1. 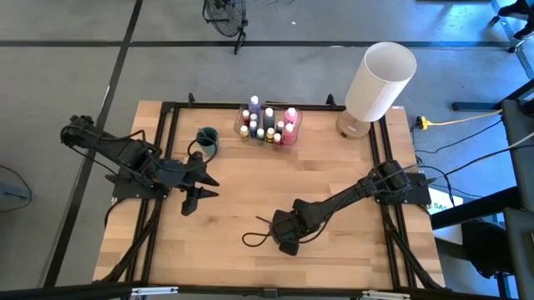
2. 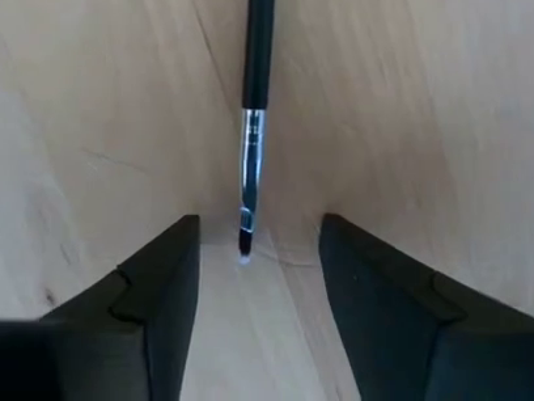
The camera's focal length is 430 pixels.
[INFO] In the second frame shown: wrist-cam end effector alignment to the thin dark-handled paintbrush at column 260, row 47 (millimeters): left by 4, up by 47
